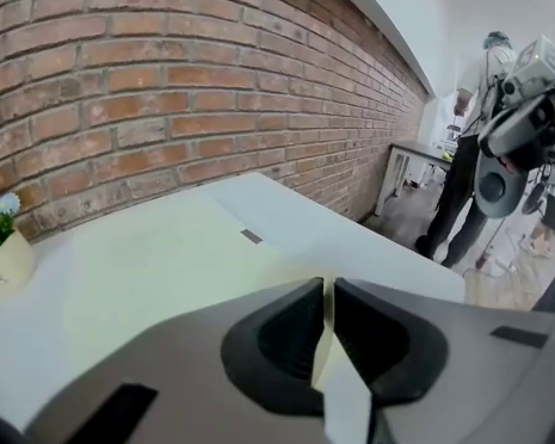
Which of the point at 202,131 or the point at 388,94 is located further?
the point at 388,94

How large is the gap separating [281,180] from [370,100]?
76.0cm

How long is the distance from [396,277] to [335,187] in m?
0.81

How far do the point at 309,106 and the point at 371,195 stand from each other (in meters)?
1.18

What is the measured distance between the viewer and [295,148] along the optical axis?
649mm

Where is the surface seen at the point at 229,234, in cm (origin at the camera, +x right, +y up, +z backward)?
(-6.6, -1.8, -25.6)

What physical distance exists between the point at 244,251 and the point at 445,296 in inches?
11.90

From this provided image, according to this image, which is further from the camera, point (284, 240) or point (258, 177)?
point (258, 177)

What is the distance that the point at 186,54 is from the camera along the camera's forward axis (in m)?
0.30

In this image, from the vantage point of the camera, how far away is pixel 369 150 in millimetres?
1069

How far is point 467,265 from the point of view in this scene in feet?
3.42

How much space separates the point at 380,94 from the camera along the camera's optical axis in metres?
0.84

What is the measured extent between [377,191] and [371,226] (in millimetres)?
353

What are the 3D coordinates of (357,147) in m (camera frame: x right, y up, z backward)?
(0.468, 0.445, -0.943)

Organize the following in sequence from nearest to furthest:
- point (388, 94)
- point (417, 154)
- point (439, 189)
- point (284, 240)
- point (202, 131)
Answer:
point (284, 240) → point (202, 131) → point (388, 94) → point (417, 154) → point (439, 189)

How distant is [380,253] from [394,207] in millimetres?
2022

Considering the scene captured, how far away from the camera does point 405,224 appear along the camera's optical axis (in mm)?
1609

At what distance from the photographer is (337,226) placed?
35.2 cm

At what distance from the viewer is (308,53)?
1.494 ft

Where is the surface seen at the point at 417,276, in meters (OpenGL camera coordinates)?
(0.218, -0.098, -0.236)

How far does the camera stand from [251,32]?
13.24 inches

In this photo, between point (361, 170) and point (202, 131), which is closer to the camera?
point (202, 131)

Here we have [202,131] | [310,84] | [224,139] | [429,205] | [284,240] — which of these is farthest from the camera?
[429,205]
